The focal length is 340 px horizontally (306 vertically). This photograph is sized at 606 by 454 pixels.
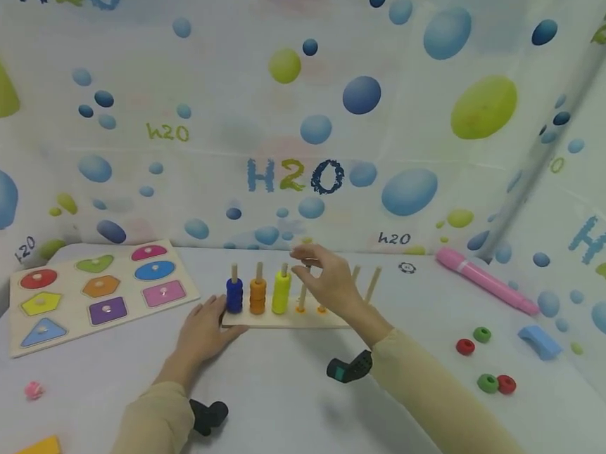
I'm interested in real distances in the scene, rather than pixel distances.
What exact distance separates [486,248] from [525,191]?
181 mm

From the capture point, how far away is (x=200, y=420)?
16.53 inches

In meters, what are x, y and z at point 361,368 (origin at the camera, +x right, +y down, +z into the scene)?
(0.073, 0.199, 0.424)

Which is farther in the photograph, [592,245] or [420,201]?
[420,201]

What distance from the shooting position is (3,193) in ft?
1.987

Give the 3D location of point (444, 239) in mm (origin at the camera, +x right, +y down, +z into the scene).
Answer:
(344, 33, 832)

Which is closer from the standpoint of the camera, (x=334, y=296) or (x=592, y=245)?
(x=334, y=296)

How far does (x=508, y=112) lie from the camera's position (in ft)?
2.146

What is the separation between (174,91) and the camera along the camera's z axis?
0.570 meters

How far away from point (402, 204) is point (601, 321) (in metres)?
0.404

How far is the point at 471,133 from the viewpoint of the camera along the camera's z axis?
0.670m

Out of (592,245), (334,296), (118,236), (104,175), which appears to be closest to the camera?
(334,296)

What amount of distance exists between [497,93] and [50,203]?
91.7cm

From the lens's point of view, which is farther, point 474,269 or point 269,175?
point 474,269

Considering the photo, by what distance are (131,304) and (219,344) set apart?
198 mm

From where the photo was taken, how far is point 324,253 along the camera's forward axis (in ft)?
1.627

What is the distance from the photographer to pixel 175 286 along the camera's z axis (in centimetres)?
65.3

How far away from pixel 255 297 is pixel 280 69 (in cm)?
43.1

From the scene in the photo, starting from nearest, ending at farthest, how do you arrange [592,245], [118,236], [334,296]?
[334,296]
[592,245]
[118,236]

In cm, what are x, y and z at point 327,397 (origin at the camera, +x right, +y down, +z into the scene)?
(3.7, 28.6, 50.5)

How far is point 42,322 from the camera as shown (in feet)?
1.795

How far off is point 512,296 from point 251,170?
620 mm

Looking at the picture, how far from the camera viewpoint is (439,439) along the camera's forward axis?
1.212 ft
